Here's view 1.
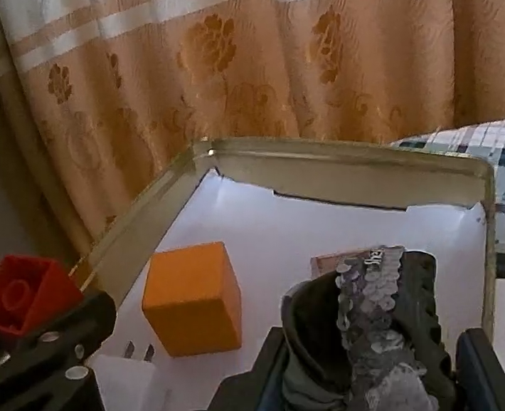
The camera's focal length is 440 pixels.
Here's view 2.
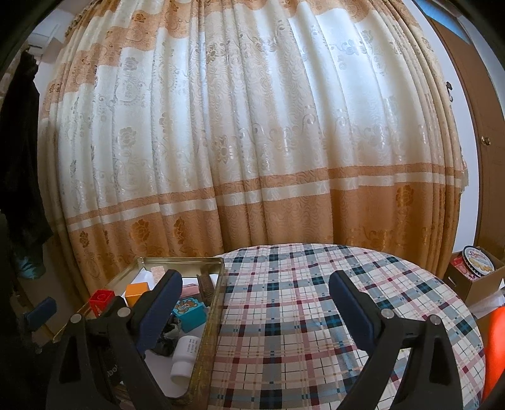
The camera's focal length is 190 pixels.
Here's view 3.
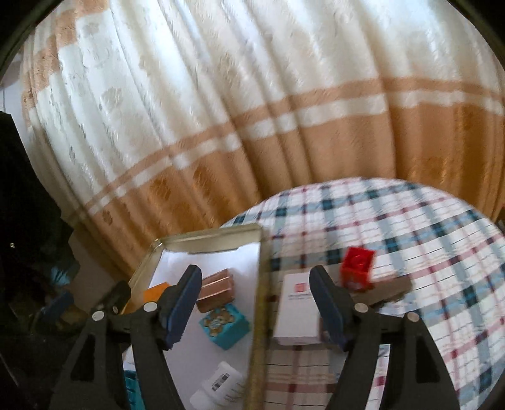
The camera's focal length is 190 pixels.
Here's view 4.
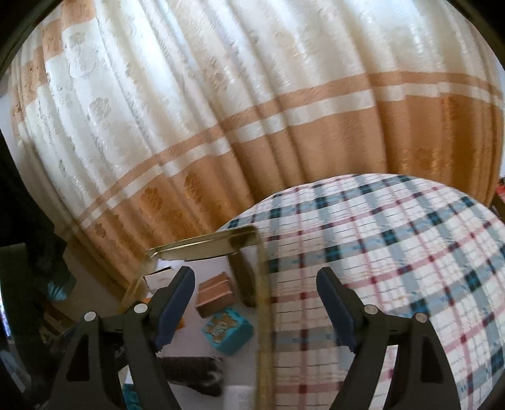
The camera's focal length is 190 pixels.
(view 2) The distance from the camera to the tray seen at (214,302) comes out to 9.3 inches.
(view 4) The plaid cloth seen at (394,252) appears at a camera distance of 7.5 inches.
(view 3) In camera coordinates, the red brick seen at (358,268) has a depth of 6.7 inches.
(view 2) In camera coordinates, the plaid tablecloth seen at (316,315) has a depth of 9.5 inches.
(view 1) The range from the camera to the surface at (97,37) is 28.4 inches.
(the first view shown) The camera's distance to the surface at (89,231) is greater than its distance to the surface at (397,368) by 35.7 inches.
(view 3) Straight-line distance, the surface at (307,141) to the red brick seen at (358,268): 10.9 inches.
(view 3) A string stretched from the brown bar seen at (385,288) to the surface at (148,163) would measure 24.4 inches.
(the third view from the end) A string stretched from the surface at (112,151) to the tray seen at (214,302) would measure 25.4 inches.
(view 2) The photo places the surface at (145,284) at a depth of 10.7 inches.
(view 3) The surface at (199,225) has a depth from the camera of 26.3 inches.
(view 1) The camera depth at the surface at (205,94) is 23.1 inches.
